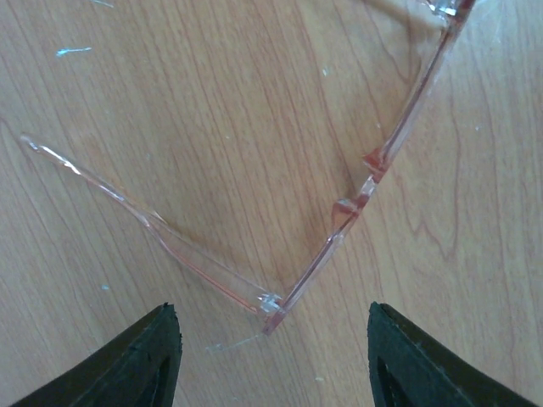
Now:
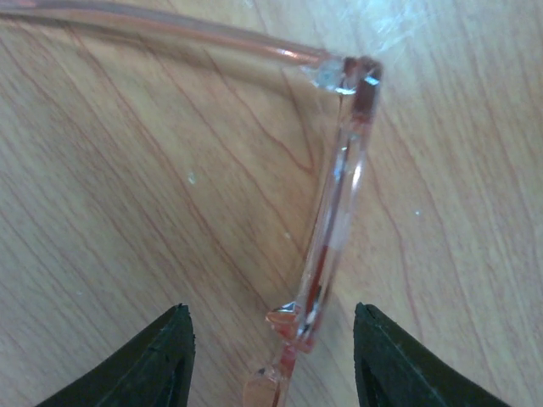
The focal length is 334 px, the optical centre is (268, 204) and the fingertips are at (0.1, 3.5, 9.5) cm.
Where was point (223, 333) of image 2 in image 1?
[314, 190]
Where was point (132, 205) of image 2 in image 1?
[281, 80]
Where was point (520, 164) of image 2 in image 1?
out of view
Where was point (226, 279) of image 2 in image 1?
[328, 148]
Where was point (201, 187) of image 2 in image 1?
[330, 78]
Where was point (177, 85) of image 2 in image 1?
[334, 4]
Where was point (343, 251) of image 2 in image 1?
[414, 144]
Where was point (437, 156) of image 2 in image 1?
[502, 88]
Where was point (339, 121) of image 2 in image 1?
[437, 48]
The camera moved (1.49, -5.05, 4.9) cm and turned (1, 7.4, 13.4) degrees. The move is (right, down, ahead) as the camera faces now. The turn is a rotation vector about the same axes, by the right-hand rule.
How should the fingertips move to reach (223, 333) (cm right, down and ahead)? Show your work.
Match in image 1: (314, 190)
Lens distortion: small
Without the rotation = (314, 190) rotated by (-1, -7.4, -13.4) degrees = (267, 191)
Parallax in y = 191 - 333 = -142 px
Pixels from centre = 191 - 204 = -13 px
Depth = (focal length · move down - pixels from centre · move ahead) / parallax = (334 · (-5.05) - (-13) · 4.9) / (-142) = (-1686.7 - (-63.7)) / (-142) = -1623 / (-142) = 11.4 cm
Right of the camera = (x - centre x) · depth / focal length = (223 - 268) · 11.4 / 334 = -1.5 cm
Down from the camera = (y - centre y) · depth / focal length = (333 - 204) · 11.4 / 334 = 4.4 cm
From the fingertips = (right, down, depth) - fingertips = (-1.5, 4.4, 11.4) - (0.1, 3.5, 9.5) = (-1.6, 0.9, 1.9) cm
Between the fingers? maybe
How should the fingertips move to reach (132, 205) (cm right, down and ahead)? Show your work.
Match in image 1: (281, 80)
Lens distortion: small
Without the rotation = (281, 80) rotated by (-1, -7.4, -13.4) degrees = (210, 91)
Parallax in y = 91 - 205 = -114 px
Pixels from centre = 91 - 204 = -113 px
Depth = (focal length · move down - pixels from centre · move ahead) / parallax = (334 · (-5.05) - (-113) · 4.9) / (-114) = (-1686.7 - (-553.7)) / (-114) = -1133 / (-114) = 9.9 cm
Right of the camera = (x - centre x) · depth / focal length = (132 - 268) · 9.9 / 334 = -4.0 cm
Down from the camera = (y - centre y) · depth / focal length = (205 - 204) · 9.9 / 334 = 0.0 cm
From the fingertips = (right, down, depth) - fingertips = (-4.0, 0.0, 9.9) - (0.1, 3.5, 9.5) = (-4.1, -3.5, 0.4) cm
Between the fingers? no
